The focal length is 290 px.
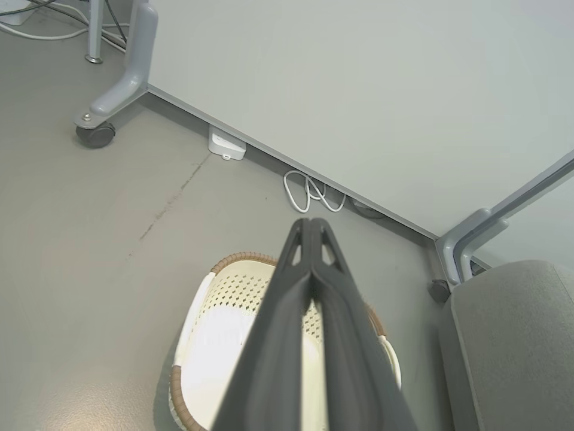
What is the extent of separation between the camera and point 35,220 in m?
0.501

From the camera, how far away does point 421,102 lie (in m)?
0.604

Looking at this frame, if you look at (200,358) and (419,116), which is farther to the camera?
(419,116)

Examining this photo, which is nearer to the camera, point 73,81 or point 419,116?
point 419,116

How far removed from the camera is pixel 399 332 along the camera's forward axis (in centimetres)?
68.2

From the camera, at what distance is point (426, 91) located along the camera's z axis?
586 mm

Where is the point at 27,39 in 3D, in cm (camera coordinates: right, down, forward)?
(-64.1, -43.4, 73.0)

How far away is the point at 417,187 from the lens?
2.498 ft

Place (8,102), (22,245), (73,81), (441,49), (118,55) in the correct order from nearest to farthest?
(22,245) < (441,49) < (8,102) < (73,81) < (118,55)

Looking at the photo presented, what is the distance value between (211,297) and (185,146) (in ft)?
1.385

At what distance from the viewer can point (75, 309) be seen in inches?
17.84

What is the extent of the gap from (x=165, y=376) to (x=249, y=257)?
0.705ft

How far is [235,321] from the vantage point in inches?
20.45

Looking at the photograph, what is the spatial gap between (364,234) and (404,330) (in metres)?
0.279

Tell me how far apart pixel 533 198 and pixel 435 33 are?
1.733 feet

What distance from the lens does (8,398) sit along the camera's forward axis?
0.369 metres

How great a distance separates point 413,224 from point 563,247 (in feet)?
1.588

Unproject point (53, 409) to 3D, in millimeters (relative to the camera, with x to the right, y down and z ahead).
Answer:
(-290, 242, 380)

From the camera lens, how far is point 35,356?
40.3 centimetres

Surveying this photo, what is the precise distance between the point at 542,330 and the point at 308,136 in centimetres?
60.9

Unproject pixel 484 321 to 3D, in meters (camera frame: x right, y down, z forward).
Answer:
(0.395, 0.213, 0.544)

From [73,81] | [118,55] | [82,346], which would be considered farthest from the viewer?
[118,55]
